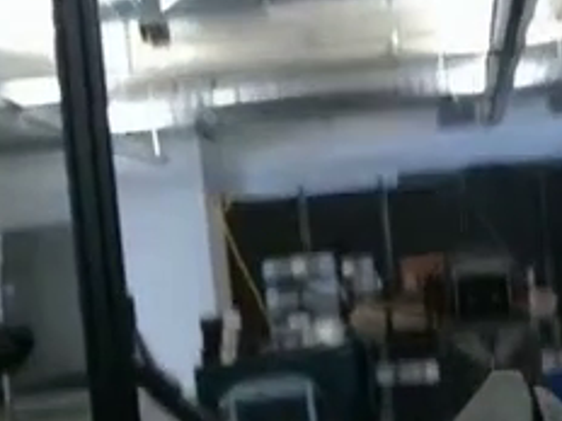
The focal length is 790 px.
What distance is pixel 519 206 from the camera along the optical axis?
4477mm

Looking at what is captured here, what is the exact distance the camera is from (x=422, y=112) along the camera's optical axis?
15.657 ft

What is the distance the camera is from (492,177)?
179.83 inches

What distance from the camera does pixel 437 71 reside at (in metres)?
4.802

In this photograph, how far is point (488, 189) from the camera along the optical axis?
4.564 metres

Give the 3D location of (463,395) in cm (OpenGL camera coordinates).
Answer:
(12.6, -12.8, -52.3)

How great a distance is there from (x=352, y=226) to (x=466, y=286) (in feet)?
13.646

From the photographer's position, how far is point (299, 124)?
4.935 m

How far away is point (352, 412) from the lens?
276.5 centimetres

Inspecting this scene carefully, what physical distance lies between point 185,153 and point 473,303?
171.97 inches

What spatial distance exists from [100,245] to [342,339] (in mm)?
2108

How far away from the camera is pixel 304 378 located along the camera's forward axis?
107.64 inches

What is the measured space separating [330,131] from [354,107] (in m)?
0.210

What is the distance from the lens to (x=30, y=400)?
509.5cm

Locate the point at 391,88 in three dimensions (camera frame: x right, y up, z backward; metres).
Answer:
(0.692, 0.749, -4.846)

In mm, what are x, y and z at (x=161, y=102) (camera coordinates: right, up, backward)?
(-675, 632, -4961)
